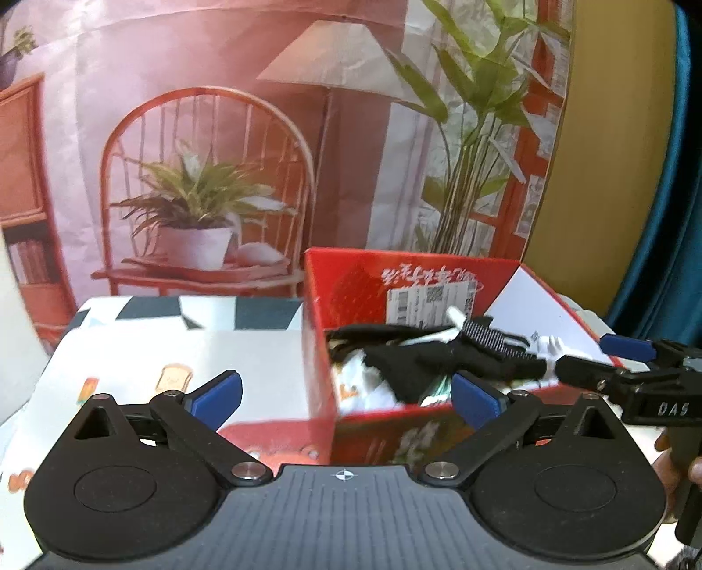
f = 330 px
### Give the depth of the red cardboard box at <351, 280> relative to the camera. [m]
About 0.394 meters.

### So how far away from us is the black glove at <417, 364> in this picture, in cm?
About 28.8 centimeters.

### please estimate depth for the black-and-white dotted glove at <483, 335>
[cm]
About 30.2 centimeters.

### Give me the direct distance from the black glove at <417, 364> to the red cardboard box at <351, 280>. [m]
About 0.144 meters.

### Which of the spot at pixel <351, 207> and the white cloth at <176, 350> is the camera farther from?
The spot at pixel <351, 207>.

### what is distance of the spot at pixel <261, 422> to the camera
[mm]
About 311 millimeters.

